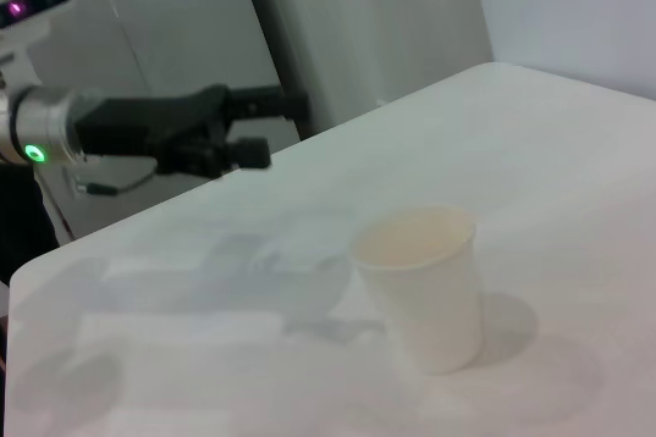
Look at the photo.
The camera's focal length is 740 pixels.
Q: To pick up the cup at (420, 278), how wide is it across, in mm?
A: roughly 65 mm
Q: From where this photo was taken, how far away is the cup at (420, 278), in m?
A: roughly 0.412 m
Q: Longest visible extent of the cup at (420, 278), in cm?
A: roughly 10.0 cm
